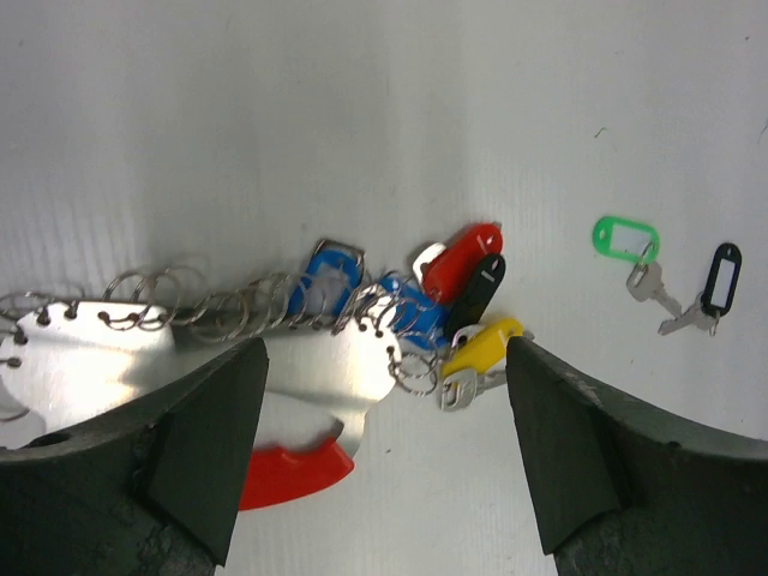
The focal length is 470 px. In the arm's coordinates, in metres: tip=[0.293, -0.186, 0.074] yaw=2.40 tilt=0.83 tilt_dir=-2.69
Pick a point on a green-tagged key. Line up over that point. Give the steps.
Green-tagged key: pixel (622, 239)
Going straight down, the gripper lands at: (334, 317)
Error right in the image ≈ 0.167 m
Error up in the image ≈ 0.031 m
Image right, in the arm's axes = (cos(yaw), sin(yaw)) = (cos(2.40), sin(2.40)) = (-0.737, 0.675)
Image up, in the arm's axes = (-sin(yaw), cos(yaw)) = (-0.675, -0.737)
Move = error right × image right + error up × image up = 0.167 × (-0.737, 0.675) + 0.031 × (-0.675, -0.737) = (-0.144, 0.090) m
Target = tip + move = (0.293, -0.186) + (-0.144, 0.090) = (0.149, -0.096) m
Distance to move = √((-0.144)² + 0.090²) = 0.170 m
Lined up before the move (within 0.02 m)? 0.170 ≥ 0.02, so no
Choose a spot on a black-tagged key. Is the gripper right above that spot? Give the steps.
Black-tagged key: pixel (468, 311)
Going straight down, the gripper lands at: (334, 317)
Error right in the image ≈ 0.064 m
Error up in the image ≈ -0.002 m
Image right, in the arm's axes = (cos(yaw), sin(yaw)) = (cos(2.40), sin(2.40)) = (-0.737, 0.675)
Image up, in the arm's axes = (-sin(yaw), cos(yaw)) = (-0.675, -0.737)
Move = error right × image right + error up × image up = 0.064 × (-0.737, 0.675) + (-0.002) × (-0.675, -0.737) = (-0.046, 0.045) m
Target = tip + move = (0.293, -0.186) + (-0.046, 0.045) = (0.247, -0.141) m
Distance to move = √((-0.046)² + 0.045²) = 0.064 m
Lined up (within 0.02 m)? 0.064 ≥ 0.02, so no
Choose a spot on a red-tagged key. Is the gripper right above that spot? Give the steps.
Red-tagged key: pixel (447, 275)
Going straight down, the gripper lands at: (334, 317)
Error right in the image ≈ 0.054 m
Error up in the image ≈ 0.015 m
Image right, in the arm's axes = (cos(yaw), sin(yaw)) = (cos(2.40), sin(2.40)) = (-0.737, 0.675)
Image up, in the arm's axes = (-sin(yaw), cos(yaw)) = (-0.675, -0.737)
Move = error right × image right + error up × image up = 0.054 × (-0.737, 0.675) + 0.015 × (-0.675, -0.737) = (-0.050, 0.025) m
Target = tip + move = (0.293, -0.186) + (-0.050, 0.025) = (0.243, -0.161) m
Distance to move = √((-0.050)² + 0.025²) = 0.056 m
Lined up (within 0.02 m)? 0.056 ≥ 0.02, so no
